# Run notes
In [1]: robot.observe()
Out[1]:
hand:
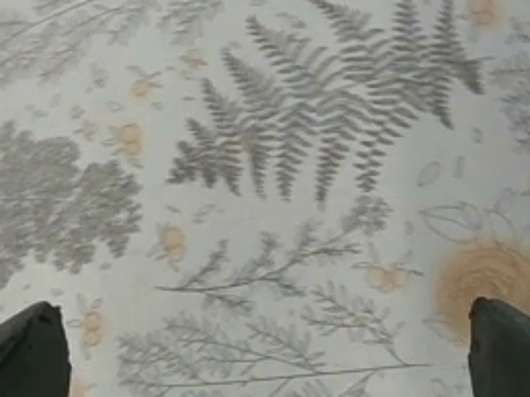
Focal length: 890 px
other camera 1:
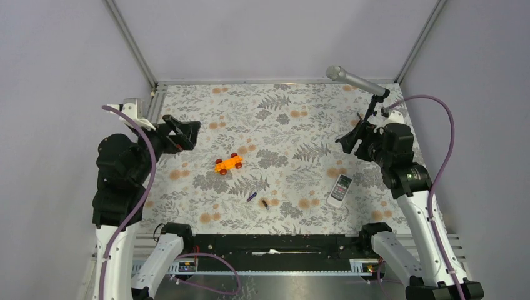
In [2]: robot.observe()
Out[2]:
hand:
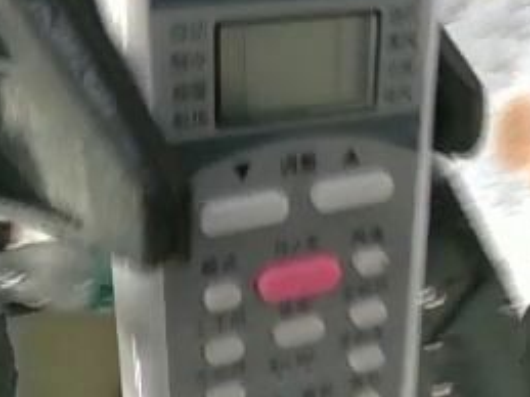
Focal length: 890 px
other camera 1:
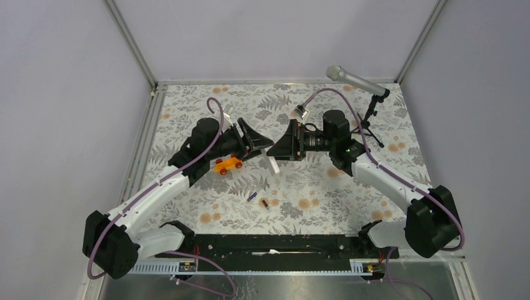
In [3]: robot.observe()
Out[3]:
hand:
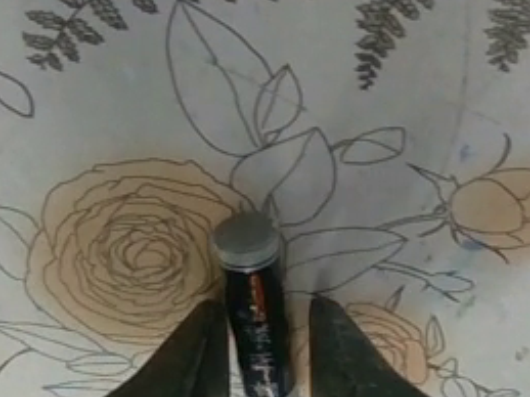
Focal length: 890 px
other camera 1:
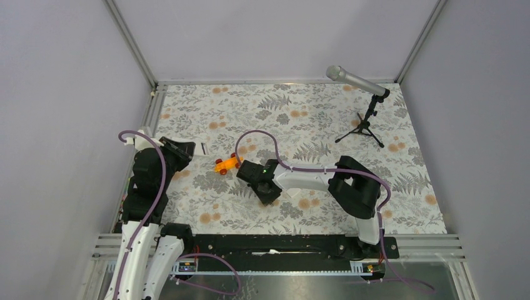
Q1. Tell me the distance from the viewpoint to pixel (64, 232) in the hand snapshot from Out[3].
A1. 13.9 cm.

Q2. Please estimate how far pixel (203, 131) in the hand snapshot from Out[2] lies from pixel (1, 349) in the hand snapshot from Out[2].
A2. 4.8 cm.

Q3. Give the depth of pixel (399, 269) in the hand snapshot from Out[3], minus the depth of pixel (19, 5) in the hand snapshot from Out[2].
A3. 2.7 cm.

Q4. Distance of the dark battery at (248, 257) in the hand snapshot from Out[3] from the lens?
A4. 13.6 cm.

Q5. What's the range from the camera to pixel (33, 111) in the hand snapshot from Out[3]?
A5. 12.6 cm.

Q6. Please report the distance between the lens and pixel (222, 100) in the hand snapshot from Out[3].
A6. 12.6 cm.

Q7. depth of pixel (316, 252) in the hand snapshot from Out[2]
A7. 14.3 cm.

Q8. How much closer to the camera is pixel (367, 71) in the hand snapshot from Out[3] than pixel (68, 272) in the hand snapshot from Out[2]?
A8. 69.4 cm.

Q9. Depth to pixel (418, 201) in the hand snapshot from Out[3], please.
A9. 13.7 cm.

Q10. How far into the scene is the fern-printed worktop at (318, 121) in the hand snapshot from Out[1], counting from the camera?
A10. 40.7 cm.

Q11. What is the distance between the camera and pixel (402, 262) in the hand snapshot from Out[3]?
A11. 14.4 cm.

